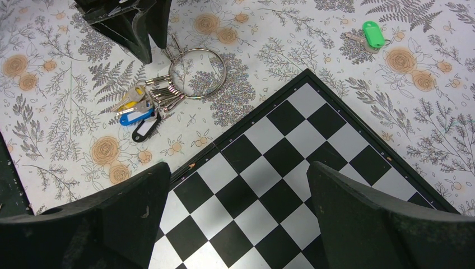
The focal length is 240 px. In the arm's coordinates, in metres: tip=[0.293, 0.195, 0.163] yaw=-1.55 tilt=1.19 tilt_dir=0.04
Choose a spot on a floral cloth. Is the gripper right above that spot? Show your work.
Floral cloth: at (70, 73)
Where the gripper would land: (246, 189)
Gap right in the picture ≈ -0.264 m
Gap up in the picture ≈ 0.176 m
Picture right, in the arm's axes = (cos(yaw), sin(yaw)) = (cos(-1.55), sin(-1.55)) = (0.021, -1.000)
Picture up, in the arm's axes = (-sin(yaw), cos(yaw)) = (1.000, 0.021)
Move = gap right · picture right + gap up · picture up = -0.264 · (0.021, -1.000) + 0.176 · (1.000, 0.021) = (0.170, 0.268) m
Target = tip + move = (0.293, 0.195) + (0.170, 0.268) = (0.463, 0.463) m
Distance to move = √(0.170² + 0.268²) = 0.317 m
Lined up (within 0.02 m)? 0.317 ≥ 0.02, so no
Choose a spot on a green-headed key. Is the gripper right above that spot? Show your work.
Green-headed key: at (371, 30)
Where the gripper would land: (246, 189)
Gap right in the picture ≈ 0.185 m
Gap up in the picture ≈ 0.224 m
Picture right, in the arm's axes = (cos(yaw), sin(yaw)) = (cos(-1.55), sin(-1.55)) = (0.021, -1.000)
Picture up, in the arm's axes = (-sin(yaw), cos(yaw)) = (1.000, 0.021)
Move = gap right · picture right + gap up · picture up = 0.185 · (0.021, -1.000) + 0.224 · (1.000, 0.021) = (0.228, -0.180) m
Target = tip + move = (0.293, 0.195) + (0.228, -0.180) = (0.521, 0.015) m
Distance to move = √(0.228² + (-0.180)²) = 0.290 m
Lined up (within 0.02 m)? 0.290 ≥ 0.02, so no
